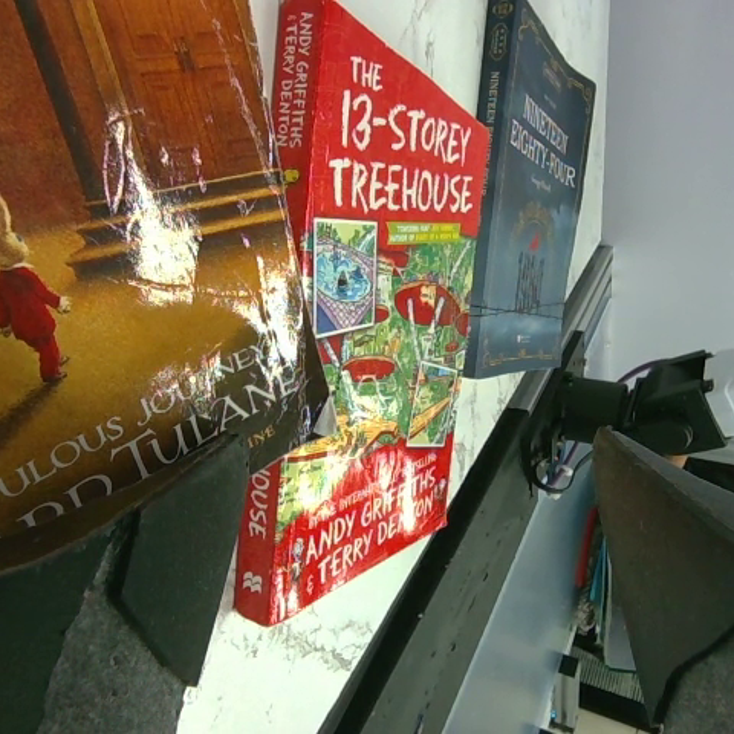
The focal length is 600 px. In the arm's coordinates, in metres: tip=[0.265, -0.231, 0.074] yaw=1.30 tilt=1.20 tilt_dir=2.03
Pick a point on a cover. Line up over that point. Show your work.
Cover: at (383, 156)
Going straight down, the gripper lands at: (302, 424)
Gap right in the picture ≈ 0.068 m
Gap up in the picture ≈ 0.079 m
Picture right, in the arm's axes = (cos(yaw), sin(yaw)) = (cos(1.30), sin(1.30)) = (0.267, 0.964)
Picture up, in the arm's axes = (-sin(yaw), cos(yaw)) = (-0.964, 0.267)
Move = gap right · picture right + gap up · picture up = 0.068 · (0.267, 0.964) + 0.079 · (-0.964, 0.267) = (-0.058, 0.087) m
New position = tip + move = (0.265, -0.231) + (-0.058, 0.087) = (0.207, -0.144) m
Distance to move = √((-0.058)² + 0.087²) = 0.105 m
Lined up to begin with (within 0.02 m)? 0.105 ≥ 0.02, so no
